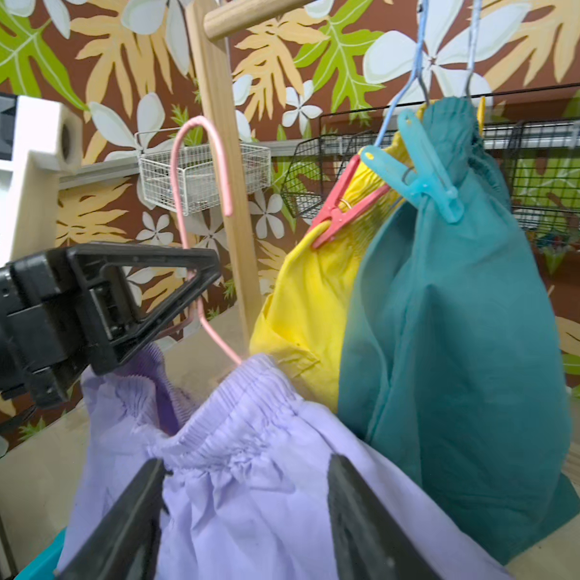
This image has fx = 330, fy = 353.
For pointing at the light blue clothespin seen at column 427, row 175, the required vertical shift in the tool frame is up.
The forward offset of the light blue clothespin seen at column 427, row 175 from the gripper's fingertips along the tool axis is 9.9 cm.
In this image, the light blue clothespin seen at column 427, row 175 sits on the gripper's right.
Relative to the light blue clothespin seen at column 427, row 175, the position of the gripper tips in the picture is lower.
